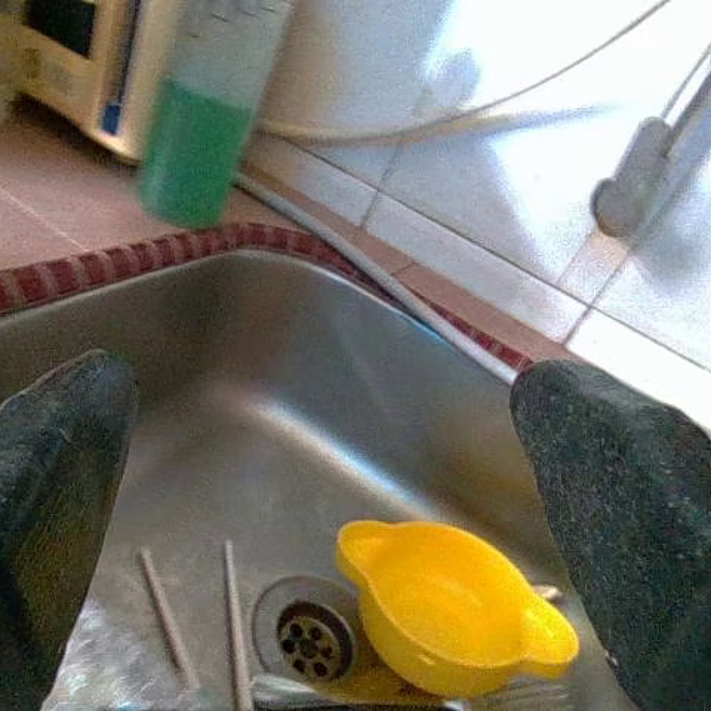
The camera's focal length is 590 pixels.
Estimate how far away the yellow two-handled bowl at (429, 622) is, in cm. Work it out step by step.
Physical span ≈ 9.7 cm
Edges: (386, 666), (500, 552)
Span in pixels = √((500 - 386)² + (666 - 552)²) = 161 px
Depth = focal length · physical span / span in pixels = 590 · 9.7 / 161 = 35.5 cm
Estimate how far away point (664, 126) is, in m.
0.350
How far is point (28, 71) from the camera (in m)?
0.406
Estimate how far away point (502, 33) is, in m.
0.420
